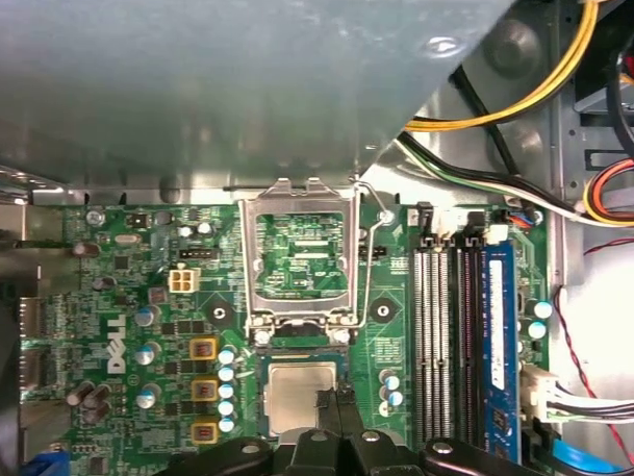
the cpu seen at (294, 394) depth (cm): 18.2
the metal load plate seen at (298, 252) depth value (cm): 19.1
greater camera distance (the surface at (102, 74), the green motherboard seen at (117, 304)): green motherboard seen at (117, 304)
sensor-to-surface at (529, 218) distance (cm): 18.8
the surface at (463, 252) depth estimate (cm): 18.9
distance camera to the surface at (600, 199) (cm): 17.6
